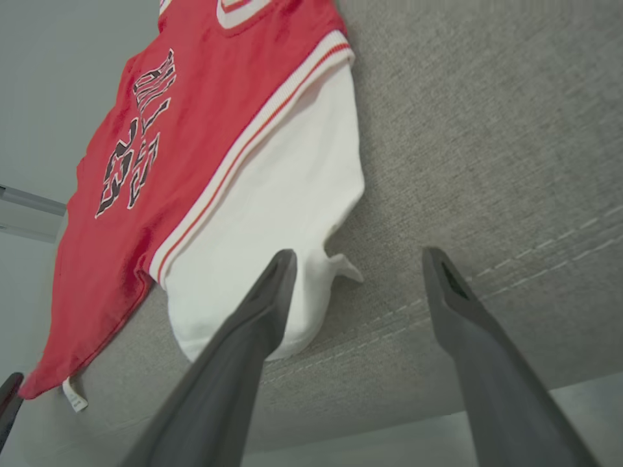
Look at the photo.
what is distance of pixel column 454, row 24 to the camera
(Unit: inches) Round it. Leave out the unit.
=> 4
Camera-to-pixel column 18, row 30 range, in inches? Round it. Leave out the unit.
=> 26
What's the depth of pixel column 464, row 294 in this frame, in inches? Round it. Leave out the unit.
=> 3
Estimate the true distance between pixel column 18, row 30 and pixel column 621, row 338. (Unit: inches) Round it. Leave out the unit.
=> 40
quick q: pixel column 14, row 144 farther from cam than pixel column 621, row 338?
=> Yes
